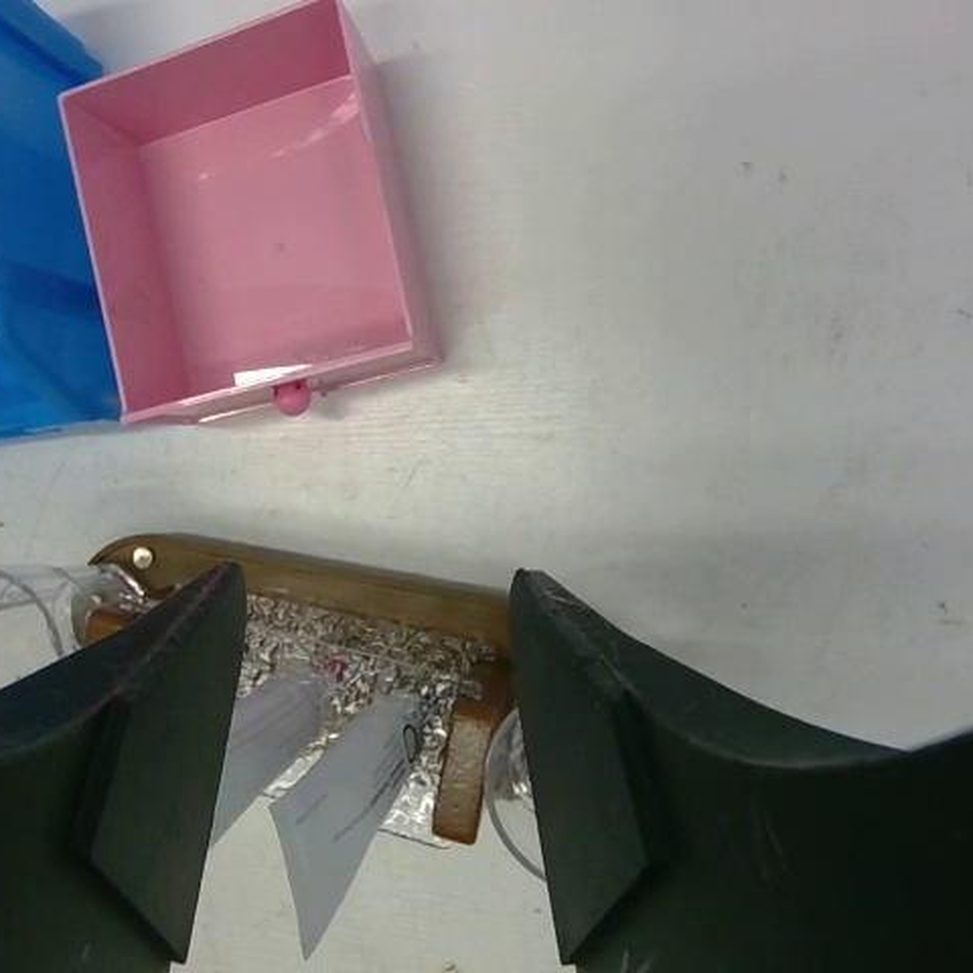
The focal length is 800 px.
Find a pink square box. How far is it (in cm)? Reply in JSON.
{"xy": [242, 201], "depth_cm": 44.0}
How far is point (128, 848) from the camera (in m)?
0.08
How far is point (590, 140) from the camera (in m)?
0.40
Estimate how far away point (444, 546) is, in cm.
42.5
